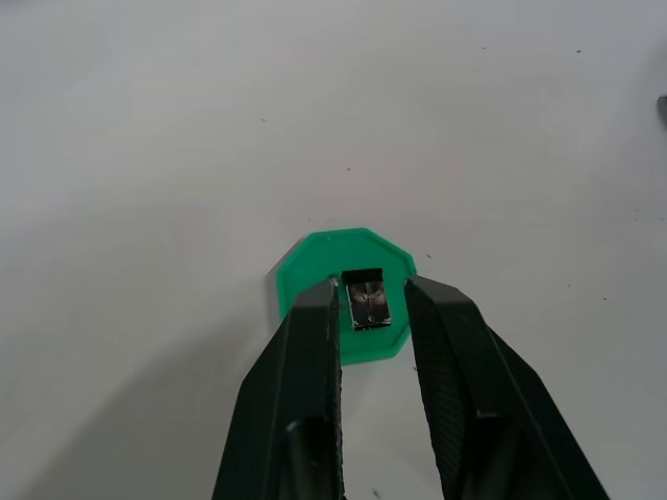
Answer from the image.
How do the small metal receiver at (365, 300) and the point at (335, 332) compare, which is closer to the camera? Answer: point at (335, 332)
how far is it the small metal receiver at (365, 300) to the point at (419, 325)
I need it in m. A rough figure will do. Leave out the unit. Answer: 0.04
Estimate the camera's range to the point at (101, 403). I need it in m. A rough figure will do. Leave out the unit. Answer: 0.12
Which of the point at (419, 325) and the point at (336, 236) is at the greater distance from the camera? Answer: point at (336, 236)
